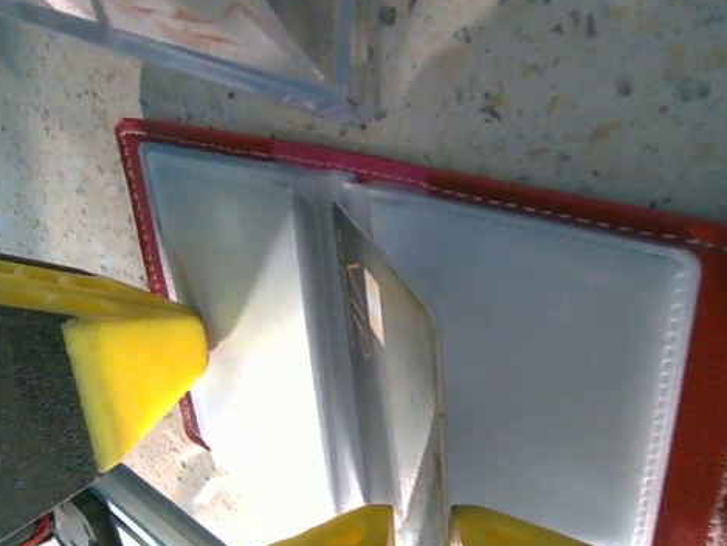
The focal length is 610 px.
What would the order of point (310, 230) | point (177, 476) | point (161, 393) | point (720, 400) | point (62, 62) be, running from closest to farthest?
point (720, 400), point (310, 230), point (161, 393), point (62, 62), point (177, 476)

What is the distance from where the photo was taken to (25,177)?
23.6 centimetres

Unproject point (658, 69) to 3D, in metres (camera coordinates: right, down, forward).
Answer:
(0.038, -0.026, 0.076)

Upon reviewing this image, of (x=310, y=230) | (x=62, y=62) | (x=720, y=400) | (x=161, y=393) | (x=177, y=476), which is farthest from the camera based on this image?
(x=177, y=476)

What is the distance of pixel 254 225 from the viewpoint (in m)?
0.130

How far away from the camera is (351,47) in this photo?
0.109m

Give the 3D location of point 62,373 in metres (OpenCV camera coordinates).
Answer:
(-0.061, 0.020, 0.127)

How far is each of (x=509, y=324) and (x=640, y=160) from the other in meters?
0.031

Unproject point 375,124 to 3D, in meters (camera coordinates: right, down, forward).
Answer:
(0.002, -0.026, 0.111)

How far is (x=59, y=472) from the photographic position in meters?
0.129

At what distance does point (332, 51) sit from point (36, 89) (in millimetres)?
133

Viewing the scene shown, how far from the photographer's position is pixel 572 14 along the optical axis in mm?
81

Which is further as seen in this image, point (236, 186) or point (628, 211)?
point (236, 186)

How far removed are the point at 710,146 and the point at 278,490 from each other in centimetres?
13.9

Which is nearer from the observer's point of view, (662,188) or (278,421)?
(662,188)

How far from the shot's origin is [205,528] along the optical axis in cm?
25.1

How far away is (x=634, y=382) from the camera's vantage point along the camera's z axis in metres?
0.083

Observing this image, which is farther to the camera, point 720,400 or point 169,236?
point 169,236

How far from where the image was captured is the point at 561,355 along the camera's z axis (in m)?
0.089

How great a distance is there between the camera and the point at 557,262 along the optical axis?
0.277 feet

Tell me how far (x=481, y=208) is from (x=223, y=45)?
0.071m

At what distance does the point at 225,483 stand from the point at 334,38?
0.533 ft
